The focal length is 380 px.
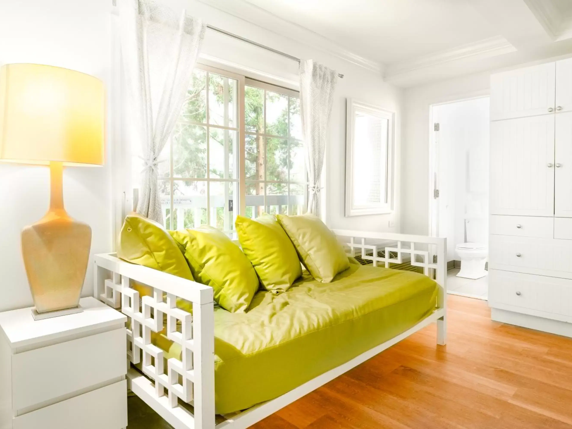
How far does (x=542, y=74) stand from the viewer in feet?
9.50

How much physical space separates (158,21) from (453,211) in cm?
451

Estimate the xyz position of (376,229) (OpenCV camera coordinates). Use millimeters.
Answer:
(989, 158, 4106)

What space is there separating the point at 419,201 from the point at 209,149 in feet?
8.86

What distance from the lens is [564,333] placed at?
2.85 metres

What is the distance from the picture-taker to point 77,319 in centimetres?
153

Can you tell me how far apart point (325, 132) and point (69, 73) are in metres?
2.12

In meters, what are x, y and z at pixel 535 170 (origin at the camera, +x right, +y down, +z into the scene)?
(1.97, -0.35, 2.96)

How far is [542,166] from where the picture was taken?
2919 mm

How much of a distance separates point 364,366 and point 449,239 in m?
3.45

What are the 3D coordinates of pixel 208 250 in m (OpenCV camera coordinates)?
(-0.40, 0.19, 1.98)

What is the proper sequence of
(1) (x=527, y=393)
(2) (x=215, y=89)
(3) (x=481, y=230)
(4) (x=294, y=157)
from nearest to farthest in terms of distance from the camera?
1. (1) (x=527, y=393)
2. (2) (x=215, y=89)
3. (4) (x=294, y=157)
4. (3) (x=481, y=230)

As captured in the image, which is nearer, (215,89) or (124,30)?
(124,30)

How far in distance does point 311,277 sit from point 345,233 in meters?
0.71

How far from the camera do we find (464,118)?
17.2ft

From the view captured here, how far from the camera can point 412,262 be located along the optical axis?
2.83 meters

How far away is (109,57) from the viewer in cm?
210

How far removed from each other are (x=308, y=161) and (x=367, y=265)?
0.99 metres

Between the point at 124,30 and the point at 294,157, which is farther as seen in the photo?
the point at 294,157

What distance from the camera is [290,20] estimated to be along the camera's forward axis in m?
2.94

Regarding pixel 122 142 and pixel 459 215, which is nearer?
pixel 122 142

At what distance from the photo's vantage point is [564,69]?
9.15 ft

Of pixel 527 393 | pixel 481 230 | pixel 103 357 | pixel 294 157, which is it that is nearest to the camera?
pixel 103 357
